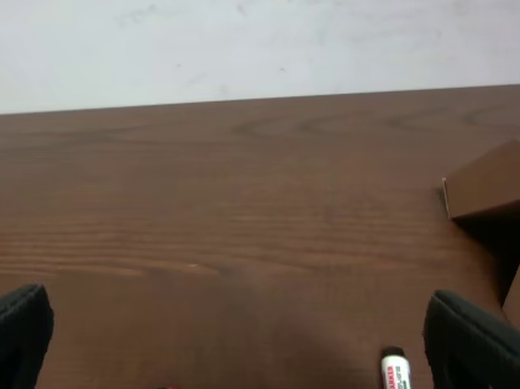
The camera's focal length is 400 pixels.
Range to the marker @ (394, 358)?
Around 240 millimetres.

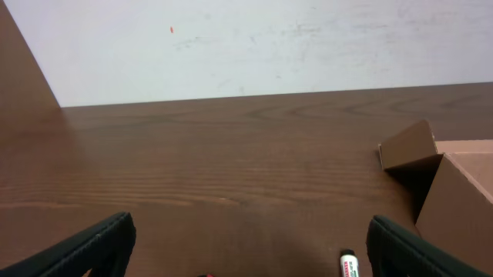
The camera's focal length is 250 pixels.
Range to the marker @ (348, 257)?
Around 239 millimetres.

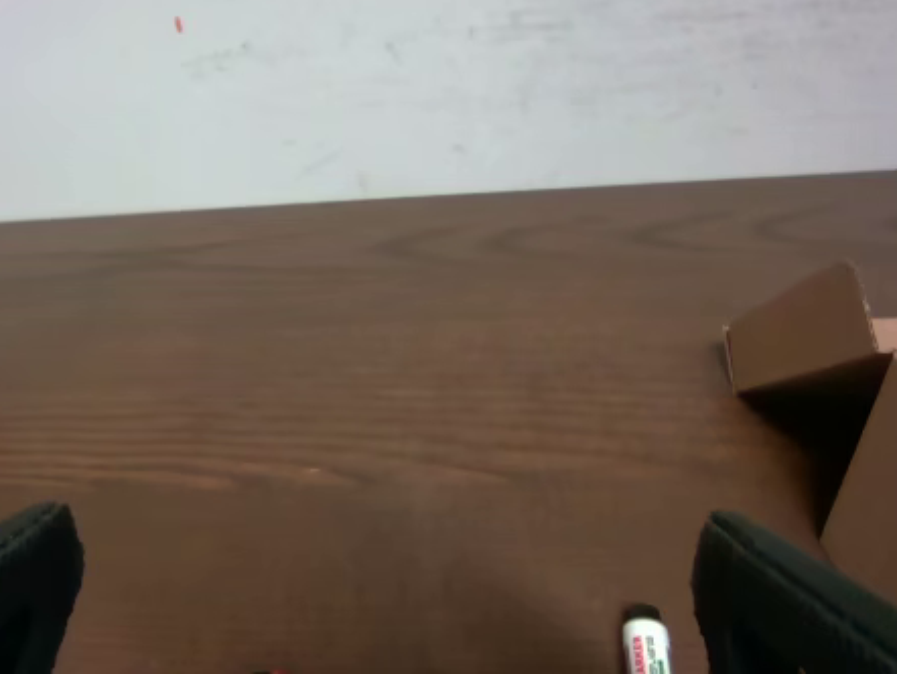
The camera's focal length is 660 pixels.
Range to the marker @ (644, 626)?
Around 239 millimetres.

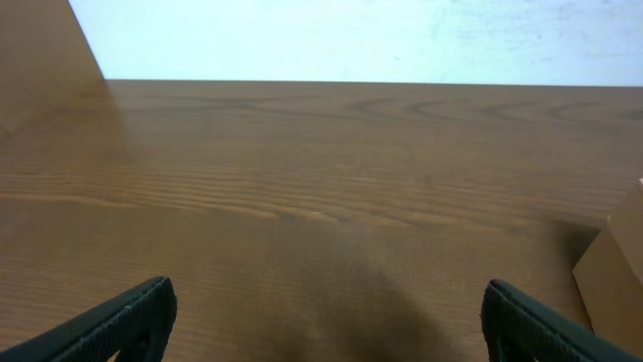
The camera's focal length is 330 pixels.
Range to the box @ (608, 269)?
Around 225 millimetres.

